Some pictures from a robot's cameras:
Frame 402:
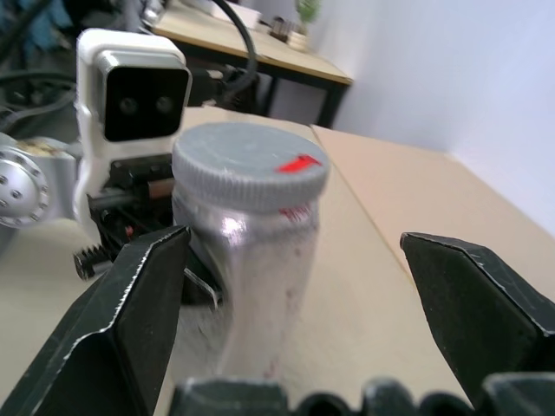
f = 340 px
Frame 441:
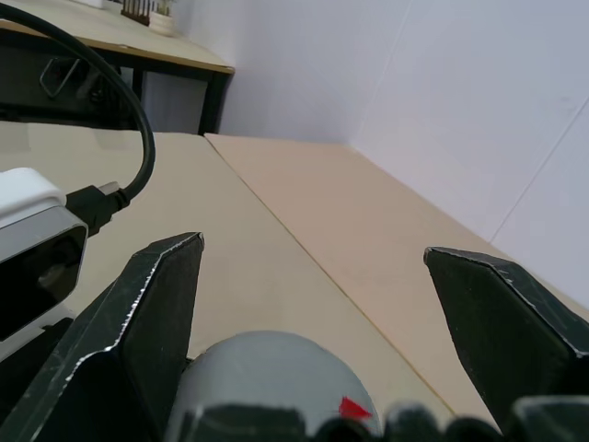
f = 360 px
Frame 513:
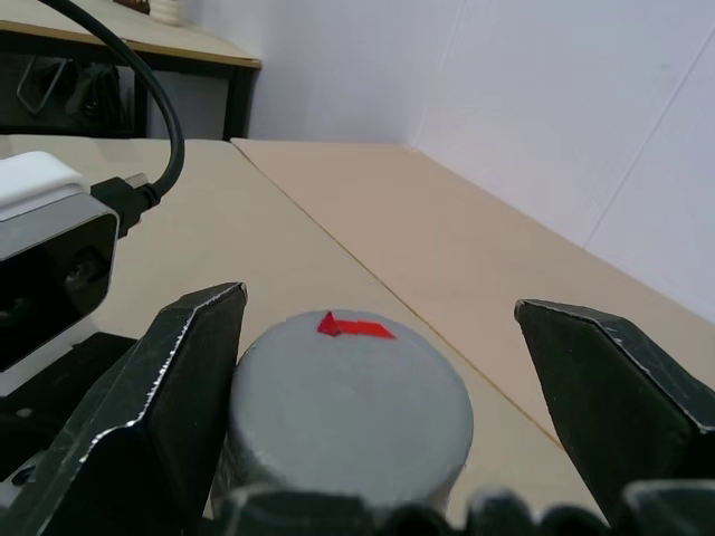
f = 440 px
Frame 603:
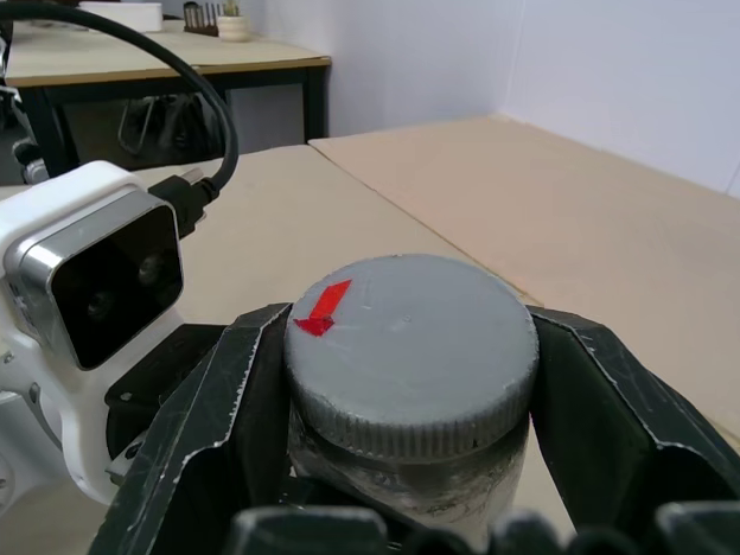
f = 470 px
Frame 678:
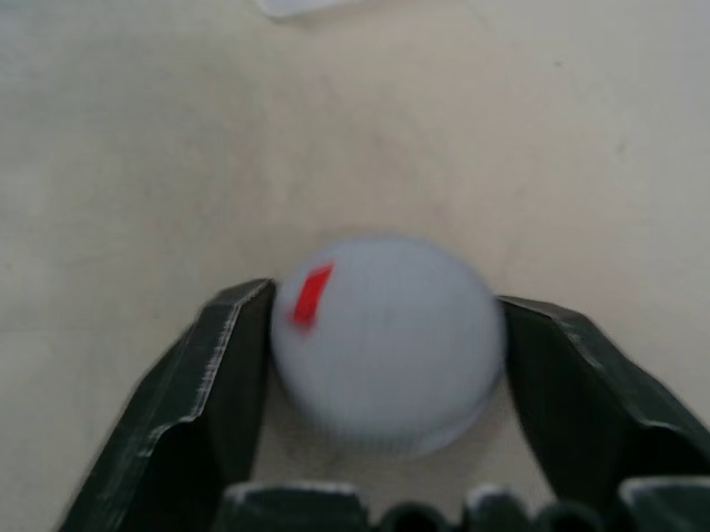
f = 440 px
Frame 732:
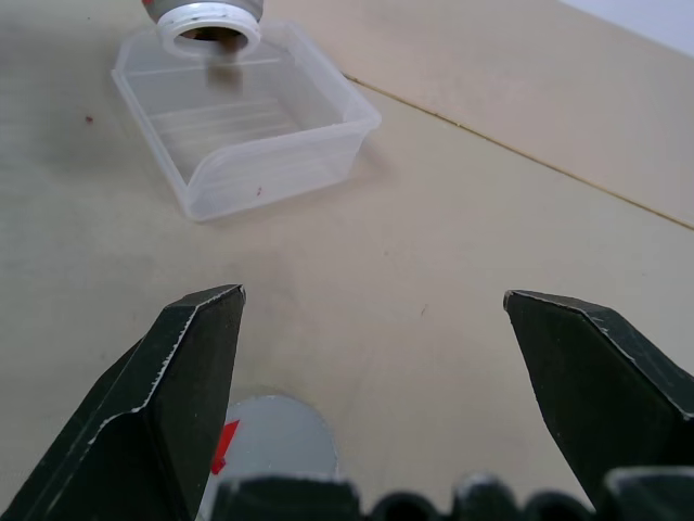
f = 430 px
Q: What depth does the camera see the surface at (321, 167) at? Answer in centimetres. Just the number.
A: 24
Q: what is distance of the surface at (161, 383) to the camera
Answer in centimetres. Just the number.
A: 6
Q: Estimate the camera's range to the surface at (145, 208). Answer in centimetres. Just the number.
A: 21
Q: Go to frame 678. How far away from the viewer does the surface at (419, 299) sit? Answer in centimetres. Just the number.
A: 9
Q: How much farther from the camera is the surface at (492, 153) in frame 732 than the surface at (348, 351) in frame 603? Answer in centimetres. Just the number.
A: 24
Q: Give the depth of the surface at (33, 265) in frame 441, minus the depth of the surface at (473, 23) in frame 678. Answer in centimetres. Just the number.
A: -5
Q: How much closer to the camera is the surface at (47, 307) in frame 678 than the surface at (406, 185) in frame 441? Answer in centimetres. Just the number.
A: 73
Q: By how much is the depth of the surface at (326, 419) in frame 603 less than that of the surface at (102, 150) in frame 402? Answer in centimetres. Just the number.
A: 8
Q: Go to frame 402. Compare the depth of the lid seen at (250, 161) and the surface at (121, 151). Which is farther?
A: surface at (121, 151)
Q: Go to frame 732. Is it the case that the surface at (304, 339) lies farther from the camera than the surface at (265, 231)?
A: Nope.
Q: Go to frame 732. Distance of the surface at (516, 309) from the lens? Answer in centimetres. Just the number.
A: 10
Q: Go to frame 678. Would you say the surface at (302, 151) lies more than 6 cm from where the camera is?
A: Yep.
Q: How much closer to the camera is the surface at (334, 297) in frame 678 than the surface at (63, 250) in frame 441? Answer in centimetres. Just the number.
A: 3
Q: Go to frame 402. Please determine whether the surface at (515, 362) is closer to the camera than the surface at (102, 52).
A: Yep.
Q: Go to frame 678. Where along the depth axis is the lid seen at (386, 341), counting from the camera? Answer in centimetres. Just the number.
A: 8
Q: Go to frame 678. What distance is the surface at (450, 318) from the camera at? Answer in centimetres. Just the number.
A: 8
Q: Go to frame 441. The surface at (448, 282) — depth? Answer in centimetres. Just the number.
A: 9
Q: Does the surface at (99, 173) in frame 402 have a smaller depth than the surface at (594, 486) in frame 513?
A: Nope.
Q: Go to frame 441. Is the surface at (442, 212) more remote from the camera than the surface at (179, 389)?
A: Yep.
